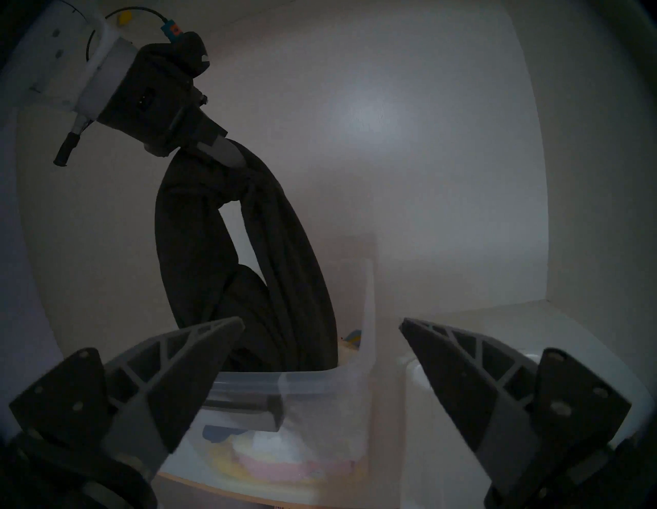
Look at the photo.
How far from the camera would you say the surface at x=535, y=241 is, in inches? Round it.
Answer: The depth is 24 inches.
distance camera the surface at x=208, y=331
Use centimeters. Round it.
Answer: Maybe 9 centimeters.
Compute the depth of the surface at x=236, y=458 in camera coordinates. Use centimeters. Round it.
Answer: Roughly 28 centimeters.
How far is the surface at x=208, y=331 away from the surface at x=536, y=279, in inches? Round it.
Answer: 33 inches or so.
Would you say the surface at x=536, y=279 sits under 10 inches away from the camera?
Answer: No
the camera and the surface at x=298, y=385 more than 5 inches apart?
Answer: Yes
